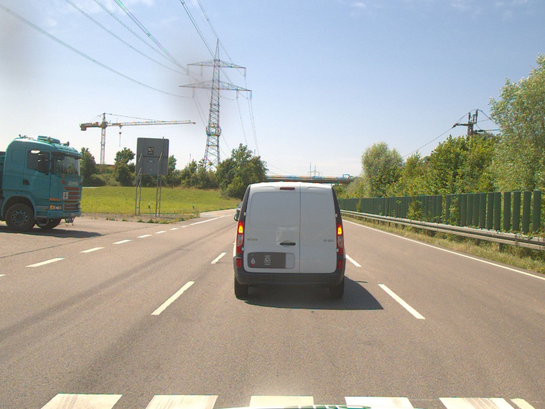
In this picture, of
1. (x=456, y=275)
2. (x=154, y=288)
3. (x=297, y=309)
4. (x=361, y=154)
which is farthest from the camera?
(x=361, y=154)

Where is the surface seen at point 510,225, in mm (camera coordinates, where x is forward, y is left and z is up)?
(16915, -7456, -616)

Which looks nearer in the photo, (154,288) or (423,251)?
(154,288)

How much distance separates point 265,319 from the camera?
8.13 m

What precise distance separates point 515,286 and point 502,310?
274 cm

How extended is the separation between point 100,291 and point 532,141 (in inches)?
692

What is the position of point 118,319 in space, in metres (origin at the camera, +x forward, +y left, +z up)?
(7.02, 1.94, -1.38)

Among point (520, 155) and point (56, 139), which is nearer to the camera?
point (520, 155)

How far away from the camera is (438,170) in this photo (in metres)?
32.1

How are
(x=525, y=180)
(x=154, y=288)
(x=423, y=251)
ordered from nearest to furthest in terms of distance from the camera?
(x=154, y=288) → (x=423, y=251) → (x=525, y=180)

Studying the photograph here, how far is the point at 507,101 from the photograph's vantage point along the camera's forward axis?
22.2 m

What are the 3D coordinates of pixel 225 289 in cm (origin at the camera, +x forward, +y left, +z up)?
(942, 79, -138)

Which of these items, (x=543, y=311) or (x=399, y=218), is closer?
(x=543, y=311)

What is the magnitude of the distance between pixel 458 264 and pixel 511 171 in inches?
356

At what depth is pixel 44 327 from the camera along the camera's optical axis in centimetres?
655

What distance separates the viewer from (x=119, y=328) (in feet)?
21.6

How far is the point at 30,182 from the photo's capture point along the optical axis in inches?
831

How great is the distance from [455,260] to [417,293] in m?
6.12

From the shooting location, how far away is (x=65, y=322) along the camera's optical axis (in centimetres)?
695

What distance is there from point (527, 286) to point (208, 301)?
19.9ft

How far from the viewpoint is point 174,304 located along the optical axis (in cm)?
811

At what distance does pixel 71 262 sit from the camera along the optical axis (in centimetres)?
1317

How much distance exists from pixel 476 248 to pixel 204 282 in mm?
10792
